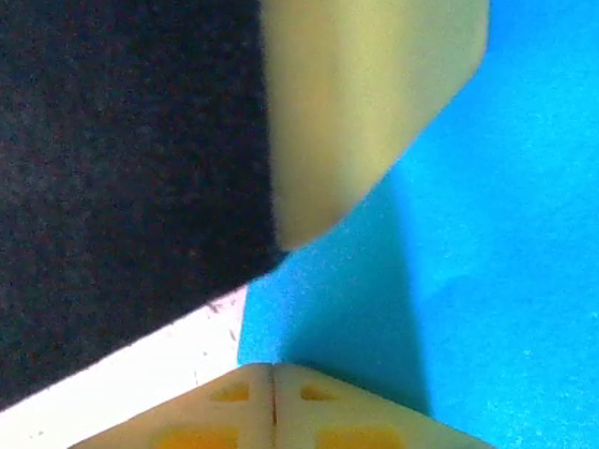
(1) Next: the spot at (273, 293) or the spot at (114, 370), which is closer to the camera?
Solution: The spot at (273, 293).
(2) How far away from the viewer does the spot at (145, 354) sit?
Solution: About 12.1 centimeters.
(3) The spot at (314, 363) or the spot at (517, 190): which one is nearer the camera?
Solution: The spot at (517, 190).
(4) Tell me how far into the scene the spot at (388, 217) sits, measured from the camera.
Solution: About 7.9 centimeters.
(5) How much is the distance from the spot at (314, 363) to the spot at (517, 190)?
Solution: About 4.2 centimeters.
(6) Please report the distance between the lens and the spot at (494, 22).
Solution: About 6.5 centimeters.
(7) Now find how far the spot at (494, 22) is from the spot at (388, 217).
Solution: About 2.8 centimeters.
